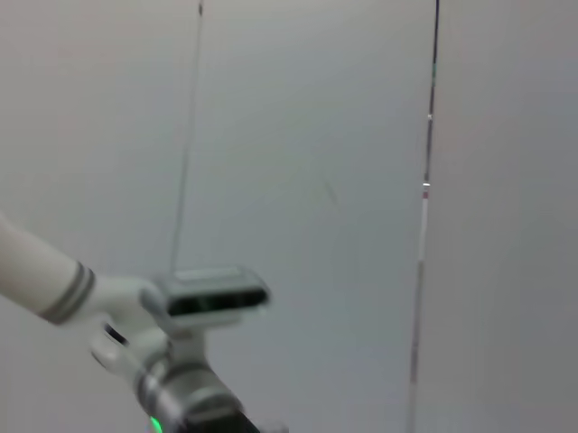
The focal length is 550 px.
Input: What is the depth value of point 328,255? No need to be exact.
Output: 0.93 meters
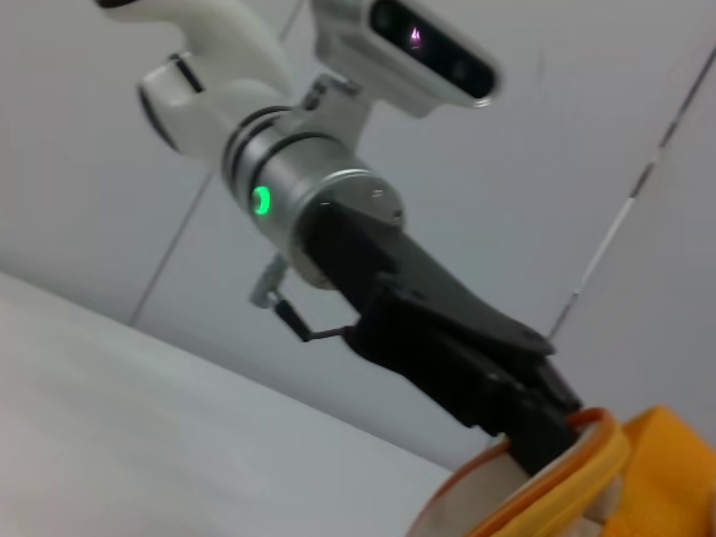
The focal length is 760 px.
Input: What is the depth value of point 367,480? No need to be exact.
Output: 0.73 meters
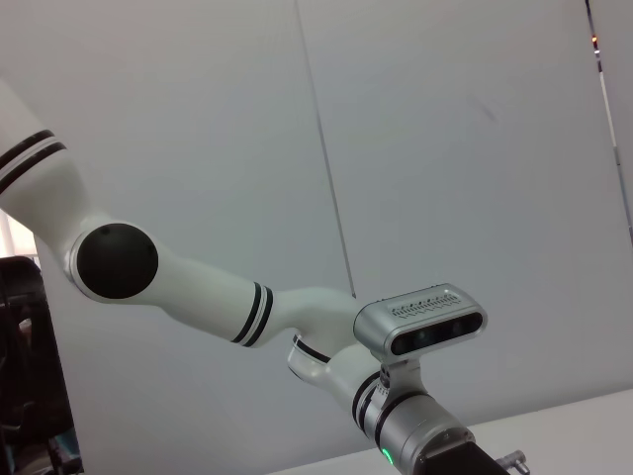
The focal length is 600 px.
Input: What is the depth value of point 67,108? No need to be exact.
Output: 0.89 meters
